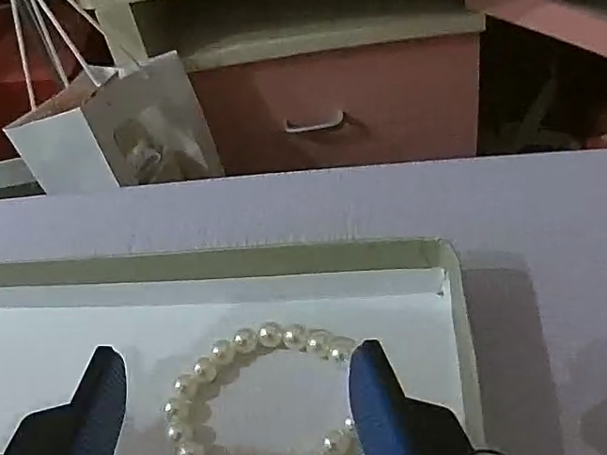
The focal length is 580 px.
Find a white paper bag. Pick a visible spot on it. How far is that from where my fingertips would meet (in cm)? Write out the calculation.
Where the fingertips would meet: pixel (243, 372), depth ≈ 12.9 cm
White paper bag: pixel (122, 125), depth ≈ 56.3 cm
Ahead = object depth − fingertip depth = 56.3 − 12.9 = 43.4 cm
Right of the fingertips ≈ -11.6 cm
Down from the fingertips ≈ -12.2 cm
Total distance = √(ahead² + right² + down²) = √(43.4² + (-11.6)² + (-12.2)²) = 46.6 cm
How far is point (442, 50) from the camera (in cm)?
56.5
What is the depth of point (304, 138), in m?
0.662
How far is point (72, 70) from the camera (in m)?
0.589
